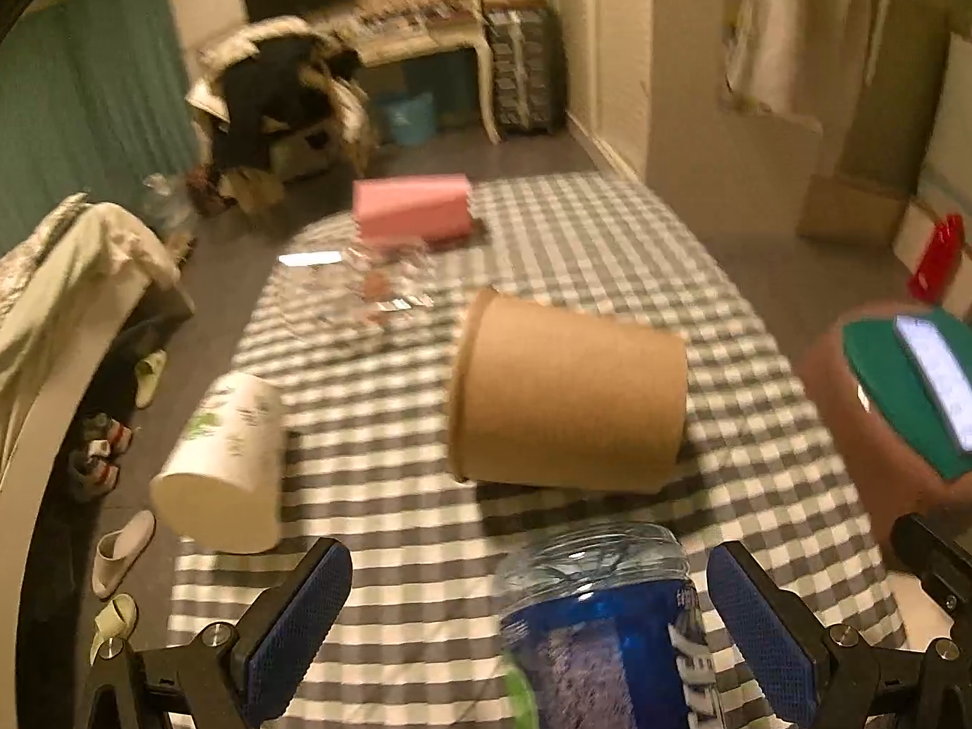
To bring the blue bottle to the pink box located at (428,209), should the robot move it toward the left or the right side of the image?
left
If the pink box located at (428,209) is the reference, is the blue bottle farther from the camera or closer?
closer
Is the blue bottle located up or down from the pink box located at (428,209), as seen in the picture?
down
